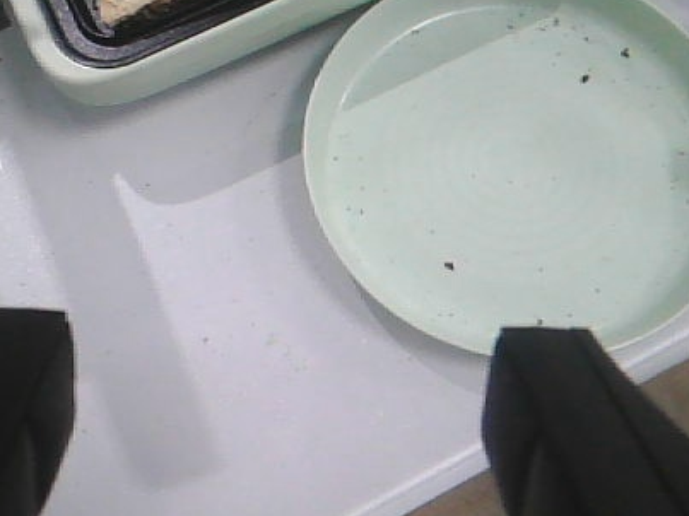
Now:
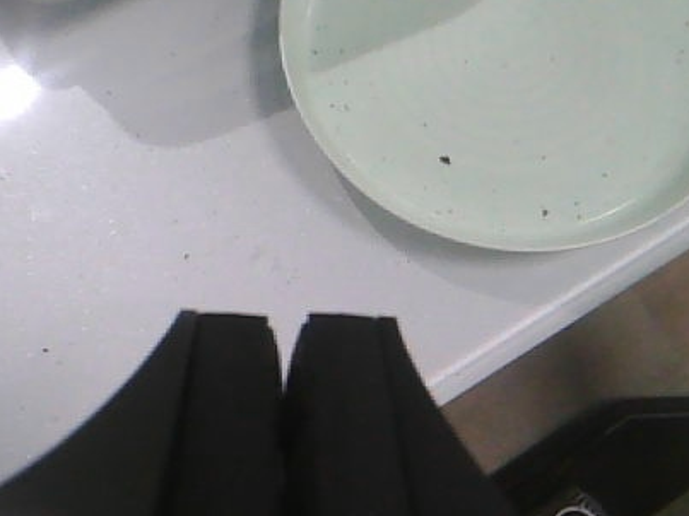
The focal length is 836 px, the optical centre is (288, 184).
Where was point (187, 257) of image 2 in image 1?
[207, 341]
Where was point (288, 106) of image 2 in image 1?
[306, 207]
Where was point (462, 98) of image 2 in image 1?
[468, 209]
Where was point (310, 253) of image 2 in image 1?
[319, 345]
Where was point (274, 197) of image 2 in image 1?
[290, 290]
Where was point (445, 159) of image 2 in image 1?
[449, 265]
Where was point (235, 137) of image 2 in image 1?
[258, 232]
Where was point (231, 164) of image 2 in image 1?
[253, 257]
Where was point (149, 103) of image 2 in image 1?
[183, 196]
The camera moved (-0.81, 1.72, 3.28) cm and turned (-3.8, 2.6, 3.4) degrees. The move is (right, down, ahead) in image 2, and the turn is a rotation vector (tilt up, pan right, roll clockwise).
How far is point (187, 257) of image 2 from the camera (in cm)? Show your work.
Same point in image 1: (207, 341)
Lens distortion: small
With the camera's turn undone = (207, 341) rotated by (3.8, -2.6, -3.4) degrees = (177, 291)
Parallax in y = 291 - 257 = 34 px
Pixels from centre = 291 - 184 = 107 px
Depth = (focal length * move down - pixels from centre * move ahead) / parallax = (836 * 1.72 - 107 * 3.28) / 34 = (1437.92 - 350.96) / 34 = 1086.96 / 34 = 32.0 cm
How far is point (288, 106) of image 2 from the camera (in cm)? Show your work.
Same point in image 1: (306, 207)
Lens distortion: small
With the camera's turn undone = (306, 207) rotated by (3.8, -2.6, -3.4) degrees = (268, 152)
Parallax in y = 152 - 106 = 46 px
Pixels from centre = 152 - 184 = -32 px
Depth = (focal length * move down - pixels from centre * move ahead) / parallax = (836 * 1.72 - (-32) * 3.28) / 46 = (1437.92 - (-104.96)) / 46 = 1542.88 / 46 = 33.5 cm
